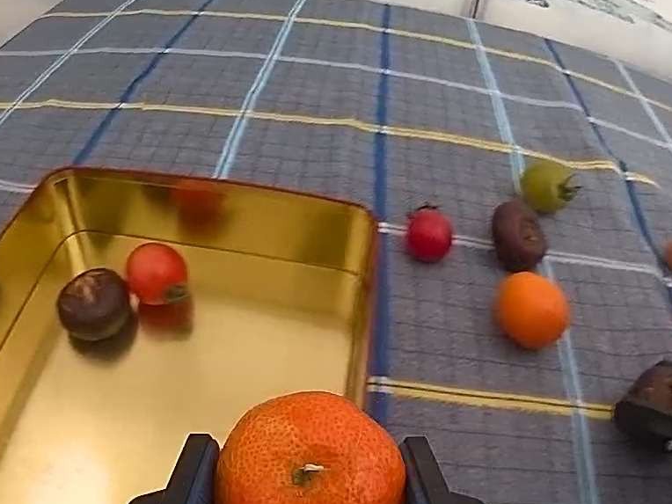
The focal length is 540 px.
1. Which way, right or left, should you tell someone standing in front of the camera and facing it to turn so the red tomato seen at (153, 266) is straight ahead?
Right
2. Which side edge of the image is the red fruit seen at (427, 235) not nearer to than the small orange seen at (529, 306), right or left?
Right
3. Which border of the frame, right or left, lies furthest from the red tomato seen at (153, 266)?
Right
